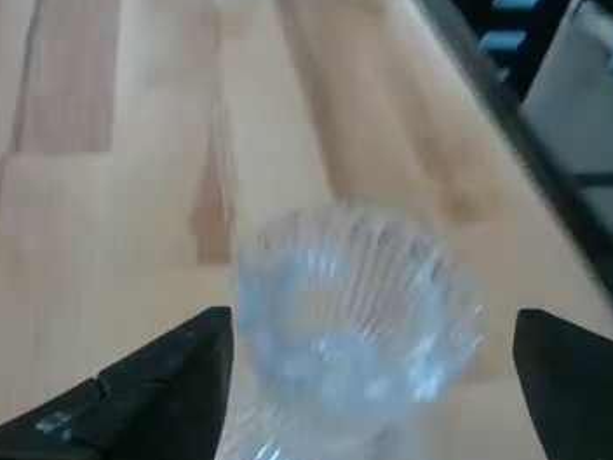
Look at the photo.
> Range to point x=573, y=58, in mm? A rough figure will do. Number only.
2195
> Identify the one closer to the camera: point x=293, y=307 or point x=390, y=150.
point x=293, y=307
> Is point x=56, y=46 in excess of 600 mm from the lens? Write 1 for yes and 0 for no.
0
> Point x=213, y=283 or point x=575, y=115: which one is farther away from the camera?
point x=575, y=115
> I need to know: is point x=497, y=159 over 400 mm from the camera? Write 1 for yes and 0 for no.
0
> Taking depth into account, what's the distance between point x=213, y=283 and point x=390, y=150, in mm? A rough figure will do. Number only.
111
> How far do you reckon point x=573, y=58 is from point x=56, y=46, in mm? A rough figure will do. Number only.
2316
